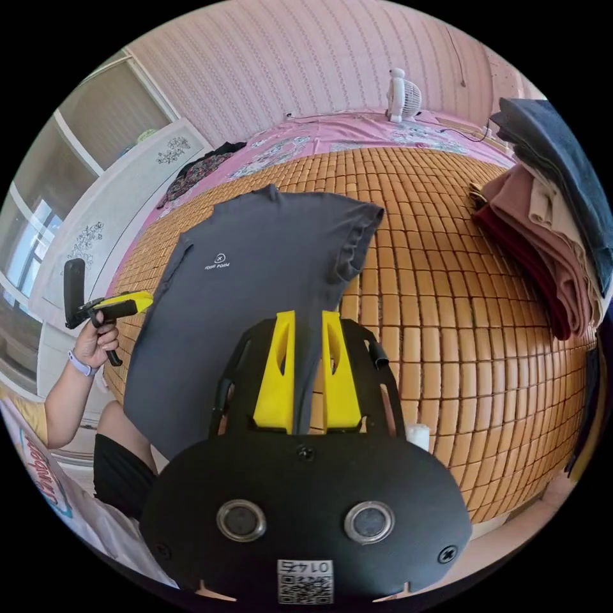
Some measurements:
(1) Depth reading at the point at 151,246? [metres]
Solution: 0.503 metres
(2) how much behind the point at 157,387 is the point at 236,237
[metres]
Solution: 0.081 metres
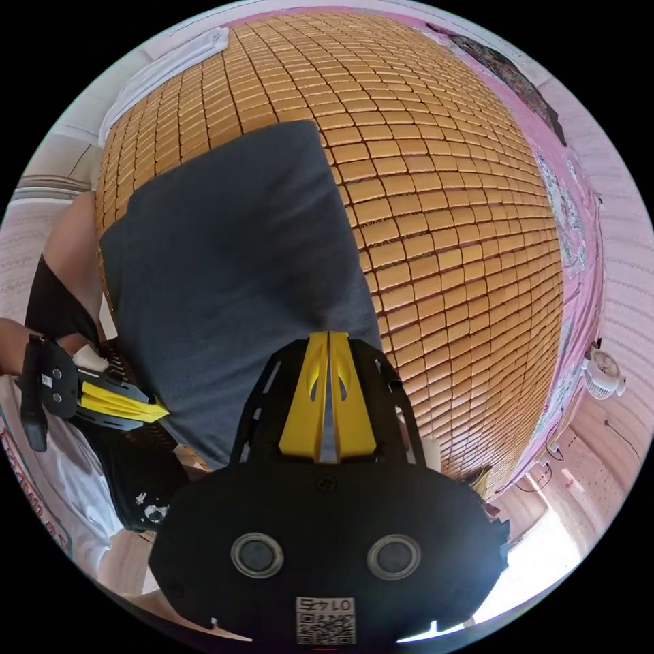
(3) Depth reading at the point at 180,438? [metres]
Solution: 0.177 metres
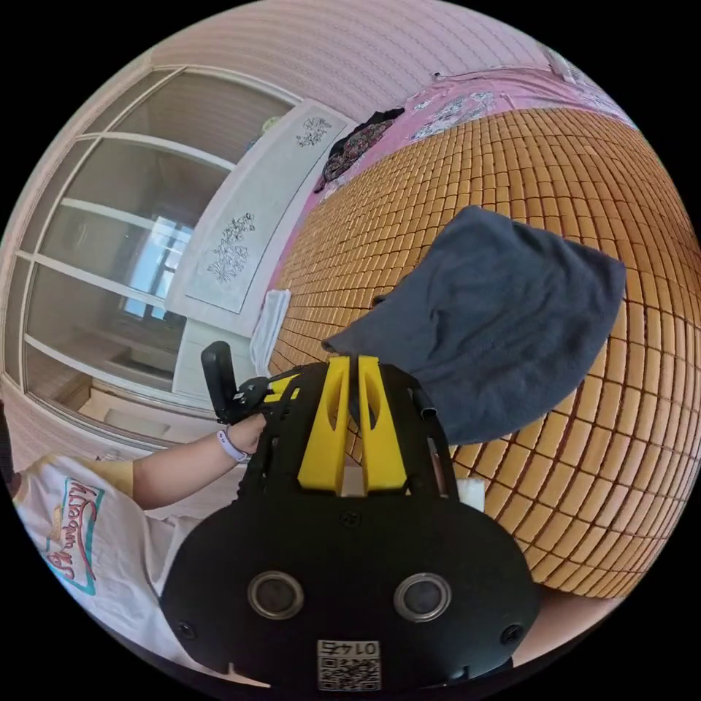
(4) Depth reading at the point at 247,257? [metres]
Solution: 0.864 metres
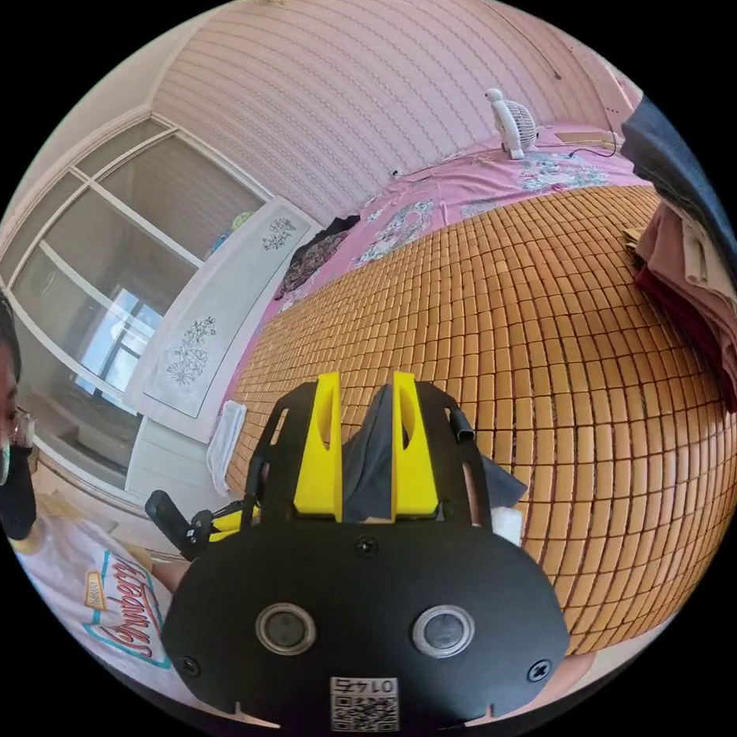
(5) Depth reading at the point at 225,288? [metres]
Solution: 1.014 metres
